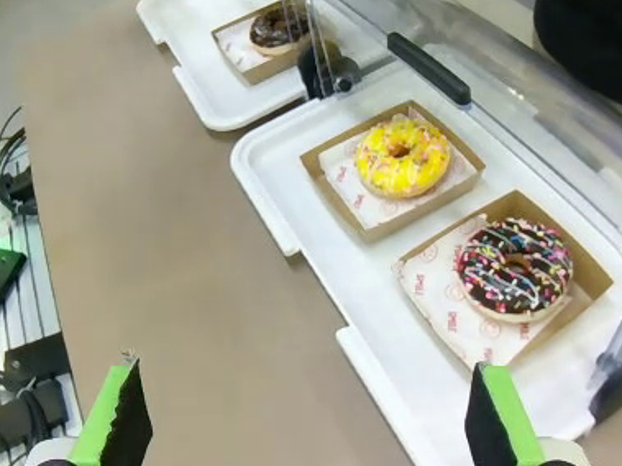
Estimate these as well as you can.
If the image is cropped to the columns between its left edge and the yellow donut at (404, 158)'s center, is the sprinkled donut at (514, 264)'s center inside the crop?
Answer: no
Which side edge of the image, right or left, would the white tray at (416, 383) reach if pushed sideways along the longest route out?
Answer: left
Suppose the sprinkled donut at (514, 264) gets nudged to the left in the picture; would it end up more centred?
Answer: yes
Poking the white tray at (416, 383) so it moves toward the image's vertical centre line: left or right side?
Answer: right
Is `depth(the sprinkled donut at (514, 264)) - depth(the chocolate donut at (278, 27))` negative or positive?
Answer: negative
